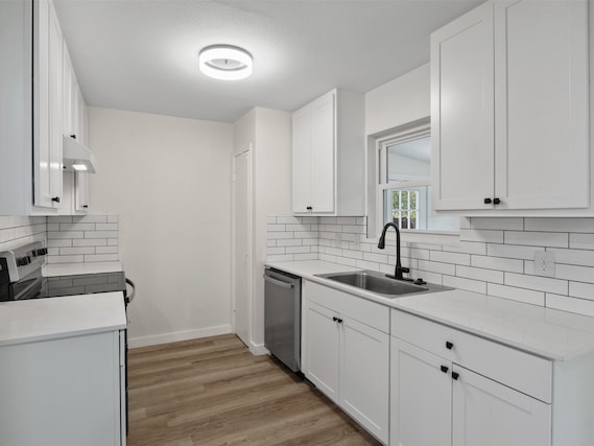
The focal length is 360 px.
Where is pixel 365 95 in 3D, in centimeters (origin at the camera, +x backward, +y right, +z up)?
(-306, 58, 107)

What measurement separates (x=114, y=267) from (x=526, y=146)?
9.83 feet

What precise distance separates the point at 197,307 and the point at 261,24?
288 centimetres

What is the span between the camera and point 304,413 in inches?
96.5

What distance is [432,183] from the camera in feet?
6.72

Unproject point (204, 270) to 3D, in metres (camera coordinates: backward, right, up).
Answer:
(-3.87, -1.01, -0.51)

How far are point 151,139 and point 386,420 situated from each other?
3.20 metres

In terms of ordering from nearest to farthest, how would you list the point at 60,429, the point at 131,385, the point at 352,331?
1. the point at 60,429
2. the point at 352,331
3. the point at 131,385

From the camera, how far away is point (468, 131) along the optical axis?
1848 millimetres

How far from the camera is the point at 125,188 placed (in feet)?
11.5

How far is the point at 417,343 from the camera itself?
69.8 inches

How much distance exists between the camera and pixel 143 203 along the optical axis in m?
3.58

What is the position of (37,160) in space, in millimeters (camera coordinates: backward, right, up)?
(-1349, -1003, 241)

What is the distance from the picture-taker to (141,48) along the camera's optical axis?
7.19 ft

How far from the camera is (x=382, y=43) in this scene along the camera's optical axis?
219cm

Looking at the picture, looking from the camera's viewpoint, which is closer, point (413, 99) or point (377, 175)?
point (413, 99)

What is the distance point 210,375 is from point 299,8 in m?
2.74

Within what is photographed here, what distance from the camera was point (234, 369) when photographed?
312cm

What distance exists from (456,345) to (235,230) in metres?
2.73

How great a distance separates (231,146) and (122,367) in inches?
110

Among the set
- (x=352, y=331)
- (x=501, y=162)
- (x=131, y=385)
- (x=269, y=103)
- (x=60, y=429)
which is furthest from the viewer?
(x=269, y=103)

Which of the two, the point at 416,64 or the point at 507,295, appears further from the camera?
the point at 416,64

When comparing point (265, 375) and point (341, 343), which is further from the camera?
point (265, 375)
